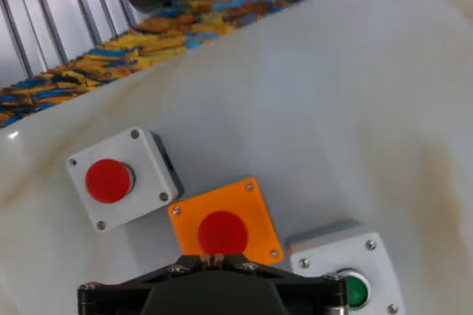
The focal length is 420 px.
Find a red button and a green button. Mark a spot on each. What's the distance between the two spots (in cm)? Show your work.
Red button: pixel (108, 177), depth ≈ 32.2 cm
Green button: pixel (356, 286), depth ≈ 31.4 cm
Offset across the image ≈ 20.6 cm
Depth offset = 32.2 − 31.4 = 0.8 cm
Total distance = √(offset across the image² + depth offset²) = √(20.6² + 0.8²) = 20.6 cm
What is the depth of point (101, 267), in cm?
42.3
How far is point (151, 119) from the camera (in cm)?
41.9
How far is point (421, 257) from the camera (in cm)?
39.0
